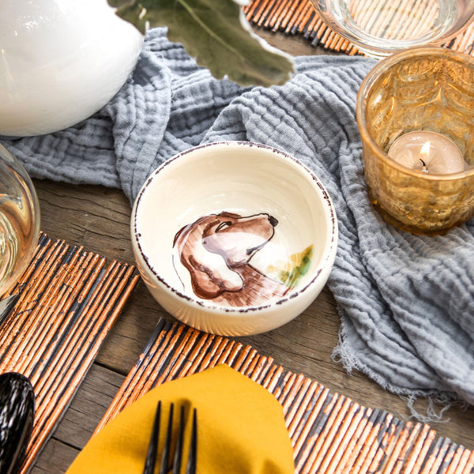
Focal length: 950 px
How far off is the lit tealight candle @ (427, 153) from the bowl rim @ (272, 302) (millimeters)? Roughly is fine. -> I'd say 129 millimeters.
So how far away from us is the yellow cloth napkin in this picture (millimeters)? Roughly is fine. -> Roughly 437 millimeters from the viewpoint.
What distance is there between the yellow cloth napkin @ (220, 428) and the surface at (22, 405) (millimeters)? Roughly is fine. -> Straight line: 95 millimeters.
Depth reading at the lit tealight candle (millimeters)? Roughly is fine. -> About 501 millimeters.
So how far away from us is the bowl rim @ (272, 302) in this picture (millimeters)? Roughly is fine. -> 438 millimeters, roughly.
